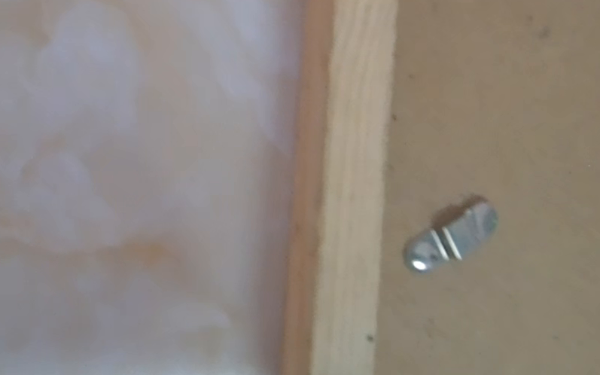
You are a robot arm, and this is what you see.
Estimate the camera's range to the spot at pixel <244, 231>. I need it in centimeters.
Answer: 13 centimeters
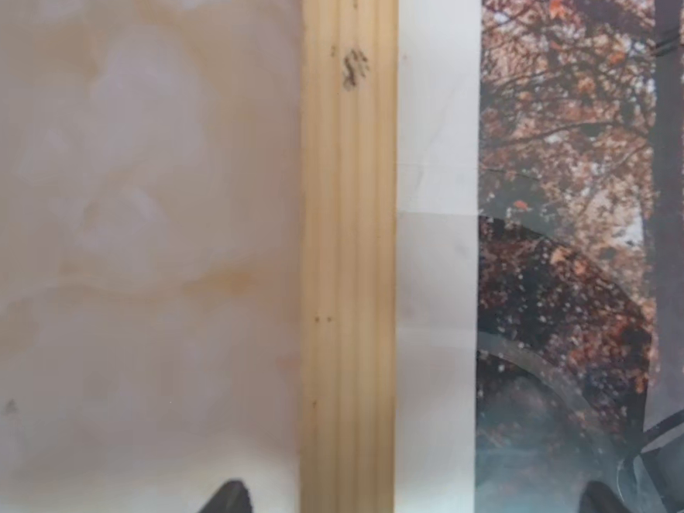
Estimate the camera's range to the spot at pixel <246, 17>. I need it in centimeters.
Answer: 12 centimeters
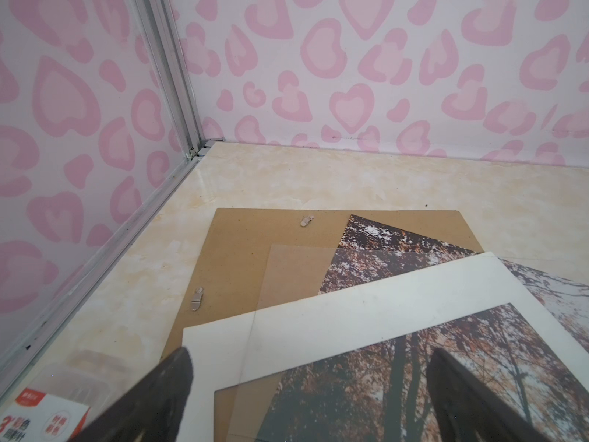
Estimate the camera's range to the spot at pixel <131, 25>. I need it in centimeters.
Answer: 36 centimeters
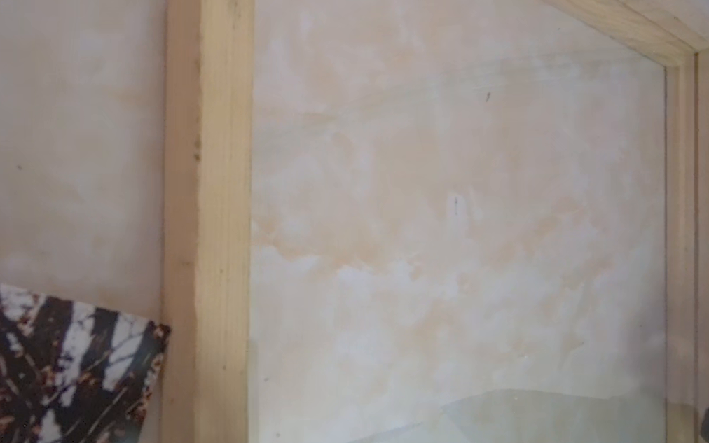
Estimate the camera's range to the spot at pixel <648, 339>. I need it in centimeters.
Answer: 31 centimeters
